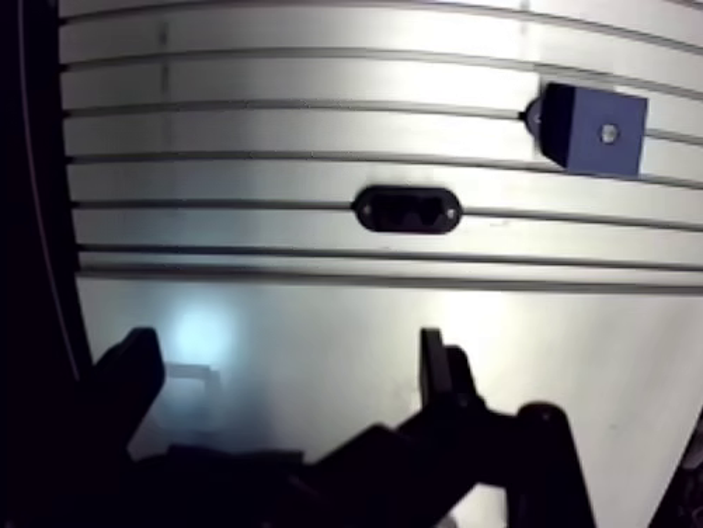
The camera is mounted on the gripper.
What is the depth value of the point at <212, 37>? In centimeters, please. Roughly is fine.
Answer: 47 cm
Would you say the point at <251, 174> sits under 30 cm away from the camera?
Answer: no
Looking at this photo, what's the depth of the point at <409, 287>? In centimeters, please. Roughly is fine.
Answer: 55 cm
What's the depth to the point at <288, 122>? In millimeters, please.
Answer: 500 mm
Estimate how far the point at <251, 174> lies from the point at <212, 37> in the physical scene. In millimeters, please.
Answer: 142 mm
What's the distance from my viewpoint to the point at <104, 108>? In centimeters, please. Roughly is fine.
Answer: 50 cm
